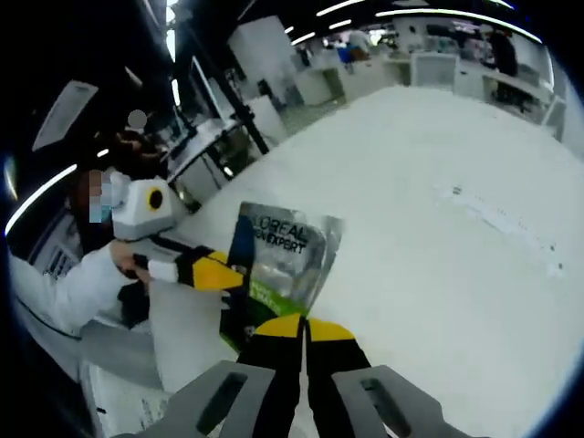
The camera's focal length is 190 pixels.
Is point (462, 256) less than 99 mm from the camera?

no

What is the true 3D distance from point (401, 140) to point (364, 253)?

They're about 282 mm apart.

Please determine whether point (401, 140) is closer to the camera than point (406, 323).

no

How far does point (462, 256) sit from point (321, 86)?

My estimate is 3559 mm.

